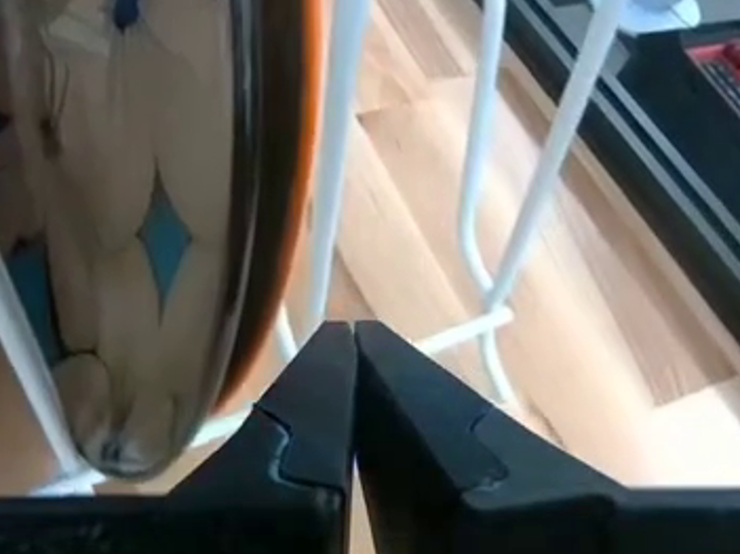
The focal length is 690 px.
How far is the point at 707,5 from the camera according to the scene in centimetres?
182.9

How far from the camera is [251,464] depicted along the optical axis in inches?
2.47

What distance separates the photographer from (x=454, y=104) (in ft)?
1.05

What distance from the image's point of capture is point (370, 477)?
0.09m

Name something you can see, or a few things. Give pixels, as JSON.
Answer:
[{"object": "patterned plate", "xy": [237, 357]}]

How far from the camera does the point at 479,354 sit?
25.7cm

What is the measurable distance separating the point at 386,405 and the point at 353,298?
0.18m

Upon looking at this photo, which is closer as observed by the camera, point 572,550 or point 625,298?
point 572,550

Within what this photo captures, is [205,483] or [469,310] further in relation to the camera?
[469,310]

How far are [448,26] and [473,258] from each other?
0.14 metres

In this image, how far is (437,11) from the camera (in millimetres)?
353

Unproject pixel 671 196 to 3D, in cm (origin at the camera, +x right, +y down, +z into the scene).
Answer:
(12.4, -3.4, 29.4)

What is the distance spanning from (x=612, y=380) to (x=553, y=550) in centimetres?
23.2

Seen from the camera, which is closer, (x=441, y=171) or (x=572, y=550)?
(x=572, y=550)

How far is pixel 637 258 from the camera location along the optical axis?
0.29 metres

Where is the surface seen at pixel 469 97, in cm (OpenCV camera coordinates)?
(4.6, -8.4, 32.3)

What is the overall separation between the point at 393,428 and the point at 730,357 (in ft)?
0.78

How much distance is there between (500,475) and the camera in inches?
2.49
